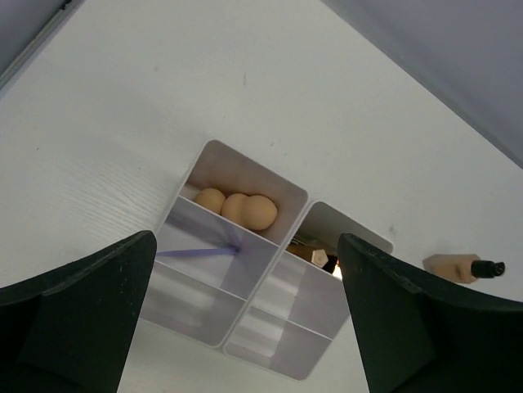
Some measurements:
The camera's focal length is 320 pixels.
If you guide a person sharing the camera's view toward the tan bottle at (453, 268) by clock directions, with 12 straight ahead, is it closer to 9 o'clock or 3 o'clock?
3 o'clock.
As a diptych made by cutting this image in two, which panel omits the tan bottle at (453, 268), left or right?
Left.
